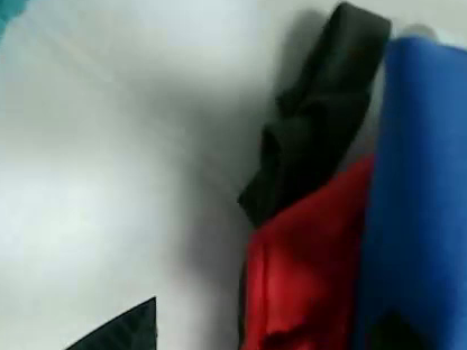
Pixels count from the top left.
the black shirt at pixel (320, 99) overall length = 0.077m
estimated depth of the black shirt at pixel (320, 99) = 0.155m
